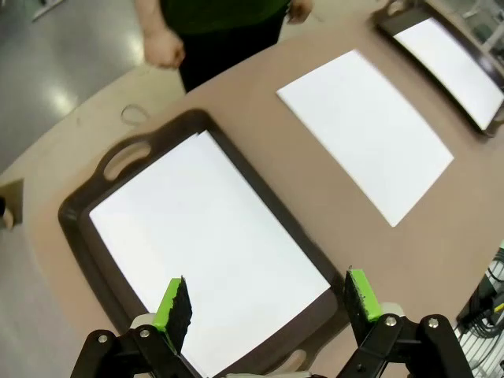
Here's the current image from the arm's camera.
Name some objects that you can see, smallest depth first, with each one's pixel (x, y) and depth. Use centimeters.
- dark brown tray: [315, 326], 35.7 cm
- white paper sheet: [190, 213], 39.9 cm
- white paper sheet: [381, 141], 44.9 cm
- white paper sheet: [427, 40], 53.1 cm
- dark brown tray: [398, 16], 55.0 cm

